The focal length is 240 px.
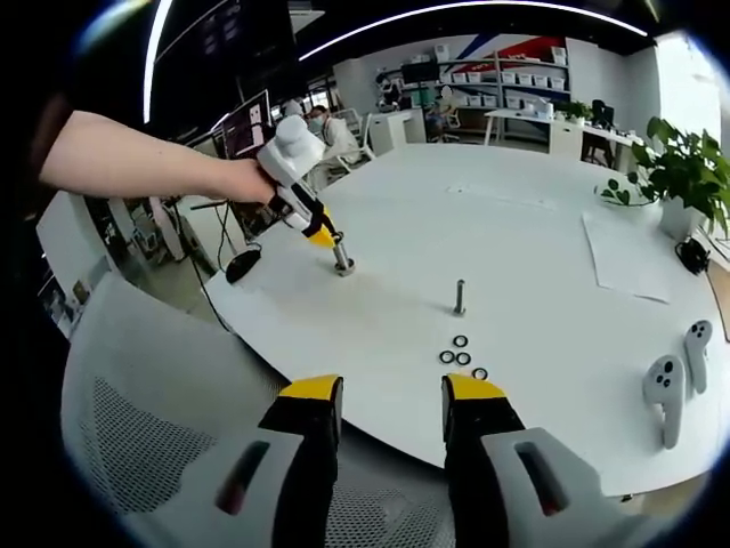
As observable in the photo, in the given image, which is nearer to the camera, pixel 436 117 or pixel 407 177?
pixel 407 177

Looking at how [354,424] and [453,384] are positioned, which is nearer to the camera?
[453,384]

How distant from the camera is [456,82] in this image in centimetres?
421.3

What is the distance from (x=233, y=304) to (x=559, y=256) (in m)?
0.65

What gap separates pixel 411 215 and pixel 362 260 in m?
0.18

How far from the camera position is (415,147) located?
3.591 ft

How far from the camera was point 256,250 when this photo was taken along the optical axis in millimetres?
559

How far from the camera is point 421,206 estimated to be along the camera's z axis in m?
0.58

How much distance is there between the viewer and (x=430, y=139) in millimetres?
4099

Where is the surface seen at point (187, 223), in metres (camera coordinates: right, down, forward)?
(-1.649, -0.417, 1.519)

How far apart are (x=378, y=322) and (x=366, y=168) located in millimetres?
795

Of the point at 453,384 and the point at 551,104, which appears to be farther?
the point at 551,104

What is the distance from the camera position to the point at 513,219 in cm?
46.1

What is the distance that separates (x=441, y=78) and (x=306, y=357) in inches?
255.84

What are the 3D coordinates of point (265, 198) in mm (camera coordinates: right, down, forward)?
(-151, -96, 274)

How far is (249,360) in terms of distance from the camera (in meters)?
0.33

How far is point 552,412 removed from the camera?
180 mm
